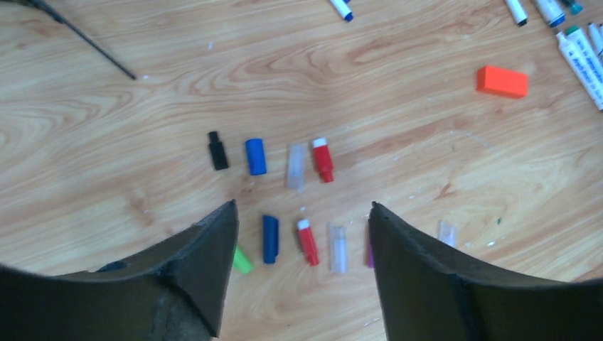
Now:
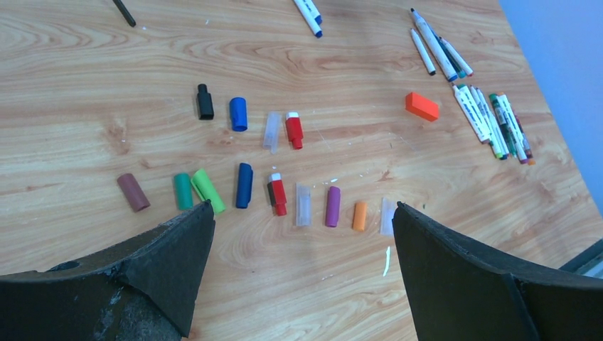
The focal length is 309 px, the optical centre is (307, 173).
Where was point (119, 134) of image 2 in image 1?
[141, 205]
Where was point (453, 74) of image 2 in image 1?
[557, 15]
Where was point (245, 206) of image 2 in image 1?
[273, 260]
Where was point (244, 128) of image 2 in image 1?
[263, 173]
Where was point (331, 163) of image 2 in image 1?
[371, 189]
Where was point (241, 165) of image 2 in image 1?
[264, 217]
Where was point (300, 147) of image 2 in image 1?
[331, 180]
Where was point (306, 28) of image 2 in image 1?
[330, 13]
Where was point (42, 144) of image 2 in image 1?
[79, 230]
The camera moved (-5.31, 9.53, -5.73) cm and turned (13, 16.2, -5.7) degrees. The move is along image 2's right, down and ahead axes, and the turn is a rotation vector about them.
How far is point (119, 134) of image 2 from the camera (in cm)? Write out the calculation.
In image 1: (141, 205)
Lens distortion: small
With the camera's turn undone = (141, 205) rotated by (-13, -16.2, 5.7) degrees = (-18, 269)
Shift in x = -18 - 119 = -137 px
Pixels from centre = -18 - 307 = -325 px
Depth = (focal length * move right - pixels from centre * move ahead) / shift = (309 * (-5.31) - (-325) * (-5.73)) / (-137) = (-1640.79 - 1862.25) / (-137) = -3503.04 / (-137) = 25.6 cm
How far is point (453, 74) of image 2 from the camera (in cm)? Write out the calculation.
In image 1: (557, 15)
Lens distortion: small
With the camera's turn undone = (557, 15) rotated by (-13, -16.2, 5.7) degrees = (433, 128)
Shift in y = 128 - 74 = 54 px
Pixels from centre = 128 - 173 = -45 px
Depth = (focal length * move down - pixels from centre * move ahead) / shift = (309 * 9.53 - (-45) * (-5.73)) / 54 = (2944.77 - 257.85) / 54 = 2686.92 / 54 = 49.8 cm
